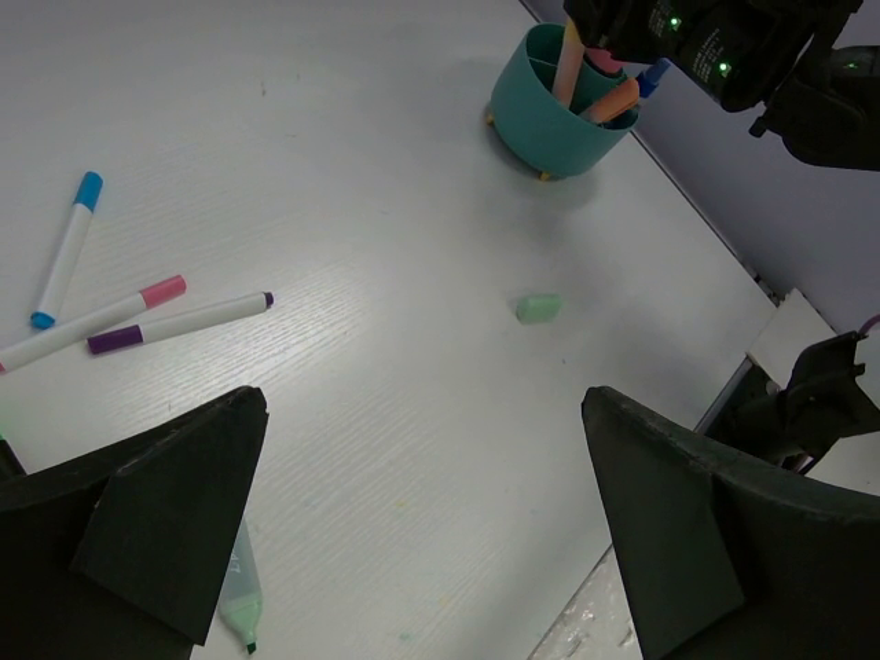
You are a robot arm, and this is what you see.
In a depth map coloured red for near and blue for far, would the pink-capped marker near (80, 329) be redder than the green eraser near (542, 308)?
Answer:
Yes.
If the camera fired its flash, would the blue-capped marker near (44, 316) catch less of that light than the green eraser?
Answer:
No.
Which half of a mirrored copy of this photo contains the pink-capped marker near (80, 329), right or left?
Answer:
Right.
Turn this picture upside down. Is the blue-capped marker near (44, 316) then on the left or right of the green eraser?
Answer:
Right.
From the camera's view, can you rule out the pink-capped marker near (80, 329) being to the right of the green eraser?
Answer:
Yes.
